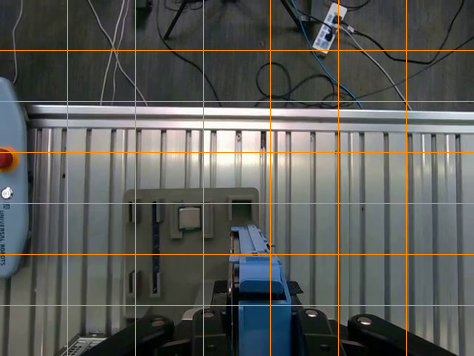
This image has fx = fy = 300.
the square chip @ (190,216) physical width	1.3 inches
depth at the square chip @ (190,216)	17.6 inches
